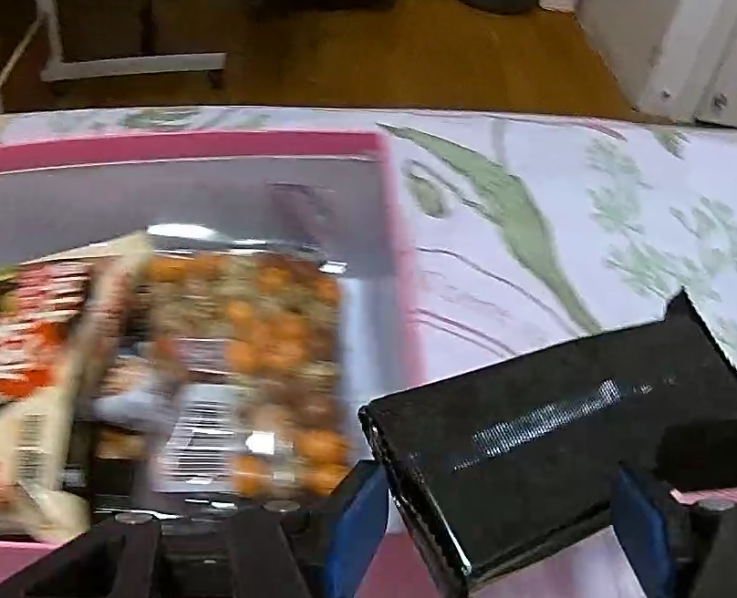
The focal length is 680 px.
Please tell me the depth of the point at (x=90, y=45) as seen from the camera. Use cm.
About 130.4cm.

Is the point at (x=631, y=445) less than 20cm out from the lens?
Yes.

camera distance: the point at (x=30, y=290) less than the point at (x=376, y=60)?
Yes.

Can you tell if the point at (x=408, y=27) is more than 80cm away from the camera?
Yes.

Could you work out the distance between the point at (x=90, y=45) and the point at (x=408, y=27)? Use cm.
About 72.8cm.

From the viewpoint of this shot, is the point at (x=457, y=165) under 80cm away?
Yes.

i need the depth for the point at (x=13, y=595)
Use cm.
About 7.1cm.

